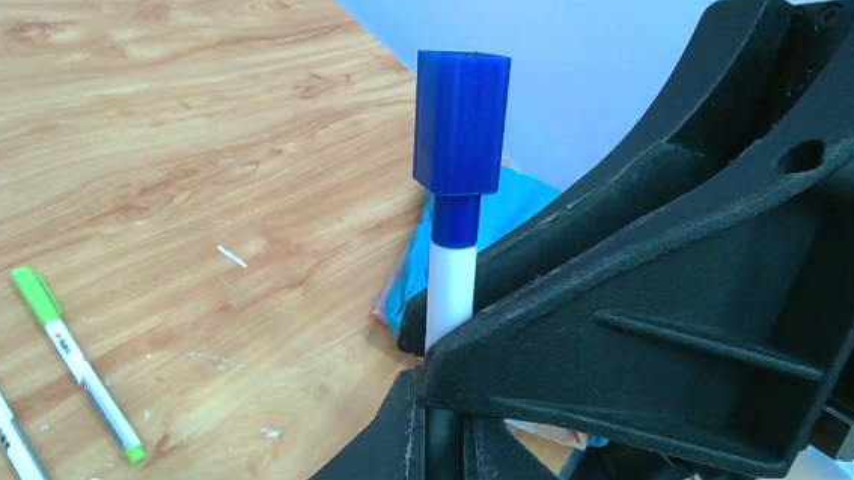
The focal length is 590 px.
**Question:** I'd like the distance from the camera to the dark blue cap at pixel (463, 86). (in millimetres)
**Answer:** Approximately 92 millimetres.

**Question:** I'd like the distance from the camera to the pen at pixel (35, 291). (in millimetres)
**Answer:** Approximately 348 millimetres.

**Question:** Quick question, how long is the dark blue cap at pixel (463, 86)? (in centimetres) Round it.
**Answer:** Probably 2 centimetres.

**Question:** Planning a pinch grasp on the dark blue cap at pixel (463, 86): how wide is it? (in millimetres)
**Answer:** Maybe 15 millimetres.

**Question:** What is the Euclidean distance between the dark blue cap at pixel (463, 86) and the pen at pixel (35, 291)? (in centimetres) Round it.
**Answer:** Straight line: 36 centimetres.

